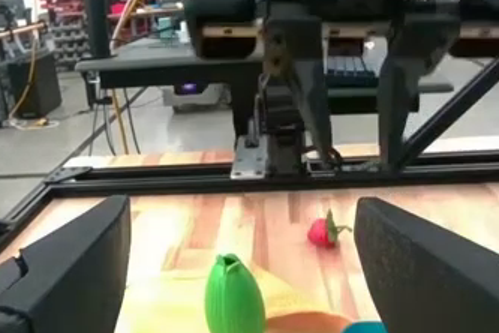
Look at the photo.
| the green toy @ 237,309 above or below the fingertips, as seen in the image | below |
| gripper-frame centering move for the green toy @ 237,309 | right: 2 cm, down: 21 cm |
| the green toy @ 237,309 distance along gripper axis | 22 cm |
